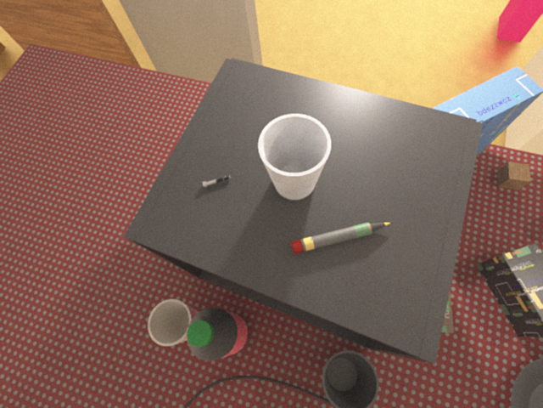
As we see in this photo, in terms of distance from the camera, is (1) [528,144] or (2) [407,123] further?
(1) [528,144]

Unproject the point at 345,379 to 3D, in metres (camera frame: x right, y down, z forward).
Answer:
(0.122, 0.287, 0.522)

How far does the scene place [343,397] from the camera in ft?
1.591

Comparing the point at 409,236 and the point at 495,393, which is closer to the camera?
the point at 409,236

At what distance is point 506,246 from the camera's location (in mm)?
586

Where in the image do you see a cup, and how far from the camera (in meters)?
(170, 322), 0.533 meters

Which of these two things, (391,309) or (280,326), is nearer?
(391,309)

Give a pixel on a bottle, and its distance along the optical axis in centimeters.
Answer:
[216, 334], 40.9 centimeters

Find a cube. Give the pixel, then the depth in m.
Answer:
[513, 175], 0.598 m

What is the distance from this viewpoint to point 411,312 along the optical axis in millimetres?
308

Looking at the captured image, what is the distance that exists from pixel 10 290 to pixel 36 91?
503mm

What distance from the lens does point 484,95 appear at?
48.3cm

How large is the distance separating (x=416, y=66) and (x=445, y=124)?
157.5 cm

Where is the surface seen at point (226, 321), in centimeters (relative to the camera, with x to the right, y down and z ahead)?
(-6.2, 16.0, 43.4)

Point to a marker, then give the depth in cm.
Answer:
(336, 236), 32.8 cm

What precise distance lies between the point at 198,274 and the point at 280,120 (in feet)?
1.236

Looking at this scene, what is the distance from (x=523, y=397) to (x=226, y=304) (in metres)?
0.490

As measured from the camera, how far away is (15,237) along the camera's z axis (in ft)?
2.184

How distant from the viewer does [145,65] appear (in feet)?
6.081

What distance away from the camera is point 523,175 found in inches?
23.48

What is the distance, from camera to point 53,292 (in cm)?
61.6
